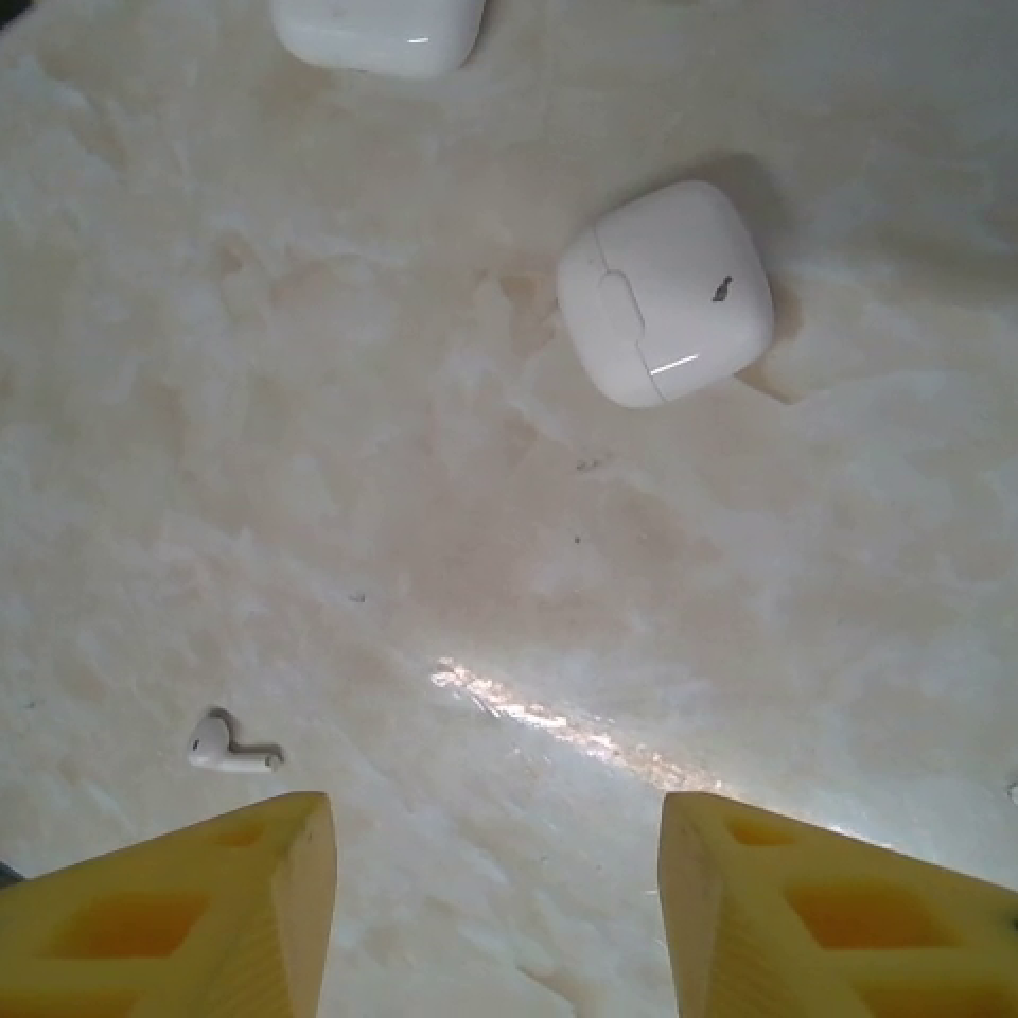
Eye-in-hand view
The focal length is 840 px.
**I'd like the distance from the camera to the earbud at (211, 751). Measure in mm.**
Depth: 284 millimetres.

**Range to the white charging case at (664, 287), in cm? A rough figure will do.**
Maybe 18 centimetres.

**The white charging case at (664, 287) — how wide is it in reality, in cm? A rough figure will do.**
Approximately 4 centimetres.

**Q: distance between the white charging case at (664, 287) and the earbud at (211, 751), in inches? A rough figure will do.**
About 8 inches, straight-line.

